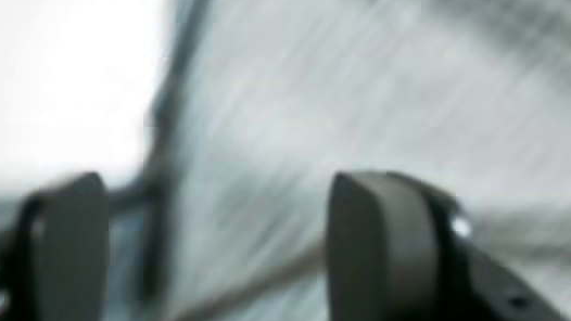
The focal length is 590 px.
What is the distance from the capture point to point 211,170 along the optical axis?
202 mm

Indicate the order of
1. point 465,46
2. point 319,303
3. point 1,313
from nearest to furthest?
point 1,313 → point 319,303 → point 465,46

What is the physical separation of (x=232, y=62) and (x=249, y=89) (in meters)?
0.012

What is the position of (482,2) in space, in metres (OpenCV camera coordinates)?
(0.087, -0.069, 0.288)

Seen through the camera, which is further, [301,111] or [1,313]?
[301,111]

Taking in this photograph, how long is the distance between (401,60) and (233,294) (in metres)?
0.125

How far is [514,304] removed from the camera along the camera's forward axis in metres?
0.080

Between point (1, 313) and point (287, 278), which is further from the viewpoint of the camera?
point (287, 278)

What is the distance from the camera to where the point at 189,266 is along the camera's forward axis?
18.5 cm

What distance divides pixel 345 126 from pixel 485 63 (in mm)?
80

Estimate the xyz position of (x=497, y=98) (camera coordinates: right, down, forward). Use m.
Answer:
(0.088, -0.025, 0.266)

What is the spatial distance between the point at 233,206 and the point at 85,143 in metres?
0.053

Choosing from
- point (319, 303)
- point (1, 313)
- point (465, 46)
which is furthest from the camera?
point (465, 46)

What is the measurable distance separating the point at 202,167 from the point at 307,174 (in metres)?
0.039

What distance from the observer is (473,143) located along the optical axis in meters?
0.250

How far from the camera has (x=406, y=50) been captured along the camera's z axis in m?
0.259

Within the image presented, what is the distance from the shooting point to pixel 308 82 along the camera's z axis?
233 mm

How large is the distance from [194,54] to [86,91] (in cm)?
4.3

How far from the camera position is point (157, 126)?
7.97 inches

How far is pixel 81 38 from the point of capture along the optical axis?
20.7 cm

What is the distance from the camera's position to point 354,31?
25.2 cm

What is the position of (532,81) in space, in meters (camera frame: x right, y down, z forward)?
(0.107, -0.033, 0.278)
